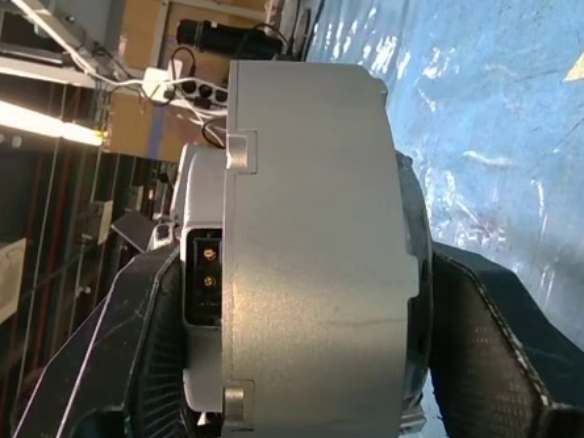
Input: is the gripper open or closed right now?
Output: partly open, closed around the silver part
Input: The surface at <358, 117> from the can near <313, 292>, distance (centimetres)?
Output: 3.2 cm
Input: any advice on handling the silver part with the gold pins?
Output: keep clear of the connector pins
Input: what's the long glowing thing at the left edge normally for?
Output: lighting the room
